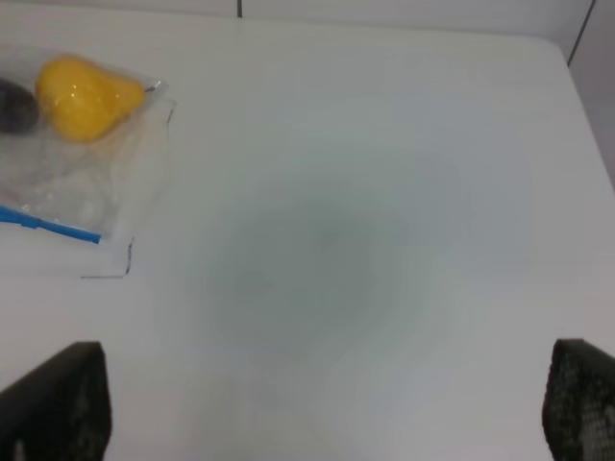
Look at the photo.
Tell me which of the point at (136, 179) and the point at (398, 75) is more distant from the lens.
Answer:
point at (398, 75)
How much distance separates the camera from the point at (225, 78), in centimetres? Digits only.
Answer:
60.5
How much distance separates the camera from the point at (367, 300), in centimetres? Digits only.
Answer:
43.7
